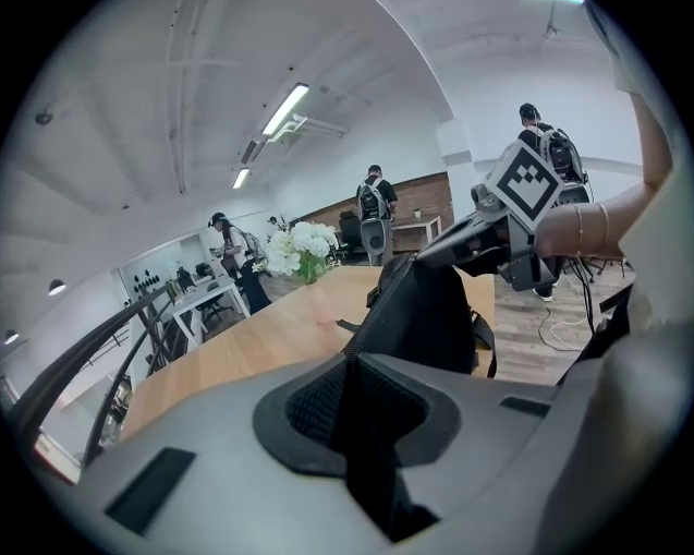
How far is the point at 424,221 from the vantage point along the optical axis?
2265 millimetres

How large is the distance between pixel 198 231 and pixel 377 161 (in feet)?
17.389

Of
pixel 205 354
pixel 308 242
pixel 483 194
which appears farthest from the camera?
pixel 205 354

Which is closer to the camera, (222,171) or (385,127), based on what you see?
(385,127)

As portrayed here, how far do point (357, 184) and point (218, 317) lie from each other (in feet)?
12.567

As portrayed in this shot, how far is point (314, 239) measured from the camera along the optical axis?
13.34 inches

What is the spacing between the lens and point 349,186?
10.612 feet

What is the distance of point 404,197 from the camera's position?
2713 millimetres

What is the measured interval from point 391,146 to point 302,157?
237.2 cm

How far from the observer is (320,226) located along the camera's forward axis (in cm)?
37.3

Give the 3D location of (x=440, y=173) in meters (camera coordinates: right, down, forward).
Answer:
(1.503, -1.662, 2.159)

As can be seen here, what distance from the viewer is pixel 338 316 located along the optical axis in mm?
492

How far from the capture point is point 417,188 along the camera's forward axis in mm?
2499

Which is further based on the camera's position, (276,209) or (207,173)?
(276,209)

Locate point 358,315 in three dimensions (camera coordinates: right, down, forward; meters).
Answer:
(0.035, 0.112, 0.472)

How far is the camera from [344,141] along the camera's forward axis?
2.776 m

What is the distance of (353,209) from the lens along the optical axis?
3416 millimetres

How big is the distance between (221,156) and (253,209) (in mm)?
1977

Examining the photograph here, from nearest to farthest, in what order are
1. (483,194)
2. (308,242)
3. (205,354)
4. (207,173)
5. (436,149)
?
1. (483,194)
2. (308,242)
3. (205,354)
4. (436,149)
5. (207,173)

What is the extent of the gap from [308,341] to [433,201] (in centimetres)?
295.0

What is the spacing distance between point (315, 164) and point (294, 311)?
13.291ft

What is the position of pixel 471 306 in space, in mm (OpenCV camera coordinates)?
(313, 75, 354)

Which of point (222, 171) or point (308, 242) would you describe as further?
point (222, 171)
